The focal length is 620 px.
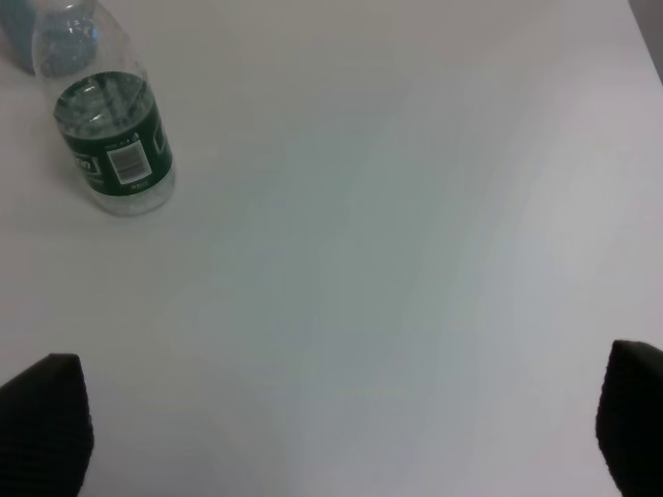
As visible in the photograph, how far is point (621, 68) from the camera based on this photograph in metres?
0.495

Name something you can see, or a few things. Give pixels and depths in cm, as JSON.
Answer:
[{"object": "bottle", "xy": [109, 134], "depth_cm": 34.3}]

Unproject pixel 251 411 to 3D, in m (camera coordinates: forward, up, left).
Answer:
(0.329, -0.084, 0.041)

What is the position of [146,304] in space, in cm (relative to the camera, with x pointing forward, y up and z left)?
(36.7, -3.1, 10.7)

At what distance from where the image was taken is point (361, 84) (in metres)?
0.482

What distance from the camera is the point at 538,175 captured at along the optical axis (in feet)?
1.407

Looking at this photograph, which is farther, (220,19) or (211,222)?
(220,19)

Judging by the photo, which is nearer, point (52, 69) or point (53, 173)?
point (52, 69)

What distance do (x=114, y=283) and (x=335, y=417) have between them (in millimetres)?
156

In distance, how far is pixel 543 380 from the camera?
13.43 inches

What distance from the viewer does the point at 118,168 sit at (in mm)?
363

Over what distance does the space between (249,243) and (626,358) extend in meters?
0.299

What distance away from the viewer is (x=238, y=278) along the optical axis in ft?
1.242

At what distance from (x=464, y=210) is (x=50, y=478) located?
0.341m

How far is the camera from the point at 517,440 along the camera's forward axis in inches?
12.65

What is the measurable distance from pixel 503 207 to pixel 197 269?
202 mm

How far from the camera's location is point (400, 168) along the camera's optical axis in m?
0.432

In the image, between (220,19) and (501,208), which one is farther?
(220,19)
